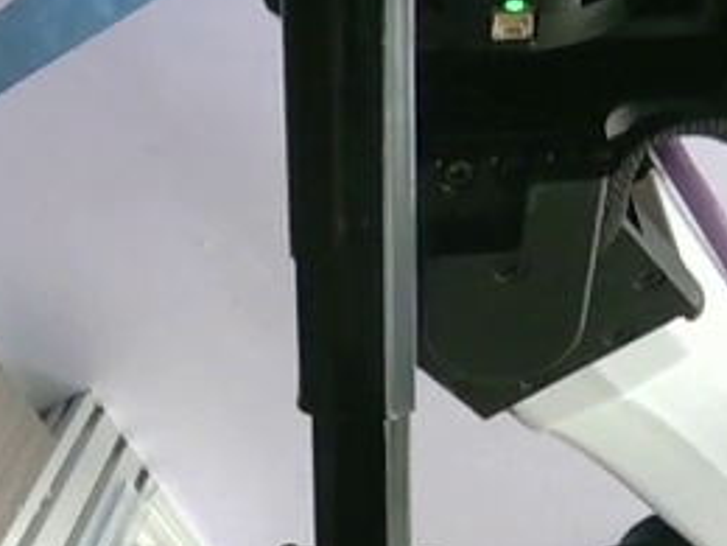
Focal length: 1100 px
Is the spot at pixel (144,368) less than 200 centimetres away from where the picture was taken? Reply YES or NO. YES
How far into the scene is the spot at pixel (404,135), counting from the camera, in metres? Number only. 0.081
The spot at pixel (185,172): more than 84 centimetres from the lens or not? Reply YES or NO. NO
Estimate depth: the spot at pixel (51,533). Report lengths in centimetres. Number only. 66.1
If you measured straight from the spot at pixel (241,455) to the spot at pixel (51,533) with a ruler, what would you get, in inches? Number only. 6.2
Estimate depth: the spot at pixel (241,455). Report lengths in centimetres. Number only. 77.3
